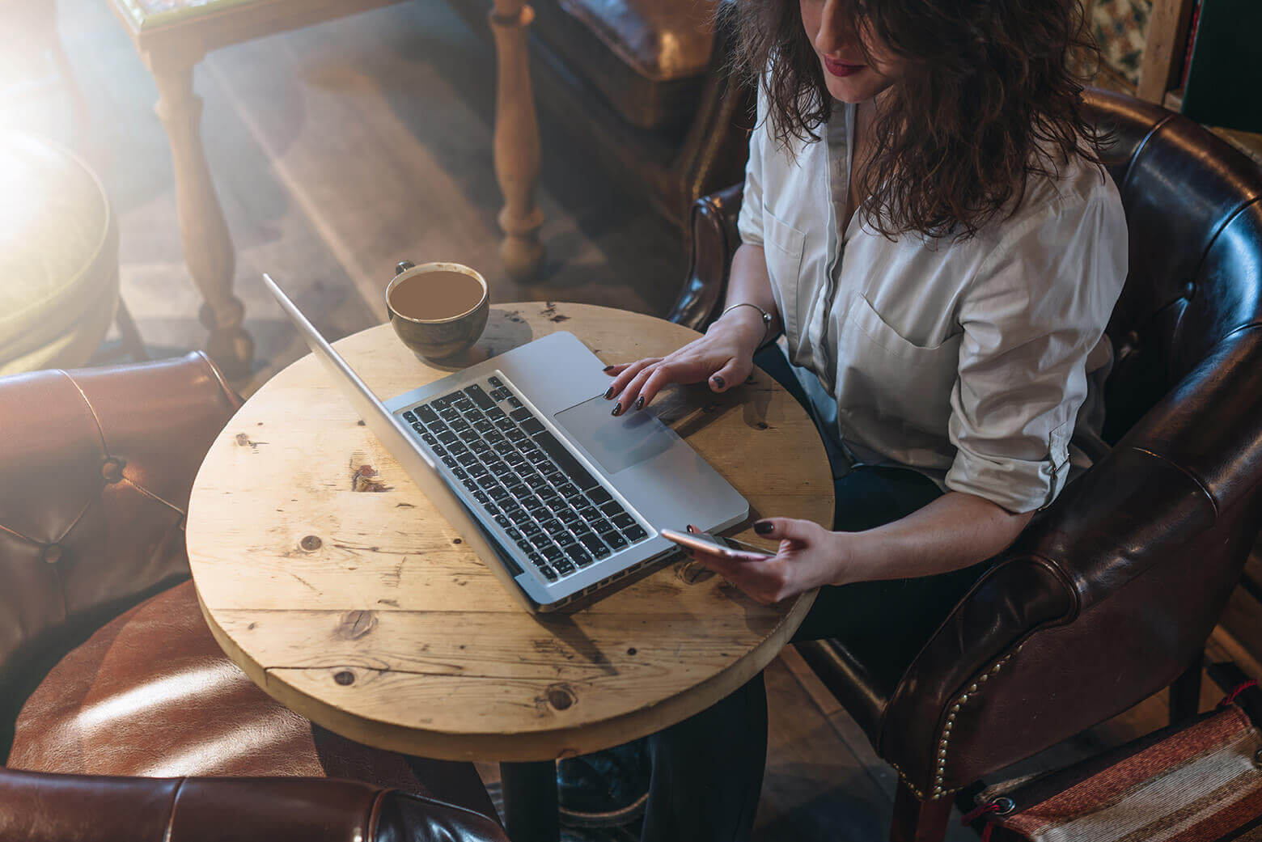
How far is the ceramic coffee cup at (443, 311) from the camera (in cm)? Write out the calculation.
Opposite edges: (386, 307), (488, 307)
Real size ~ 12.4 cm
Size in the image = 488 - 386 = 102 px
Focal length ~ 980 px
Distance = focal length * real size / size in the image = 980 * 12.4 / 102 = 119.1 cm
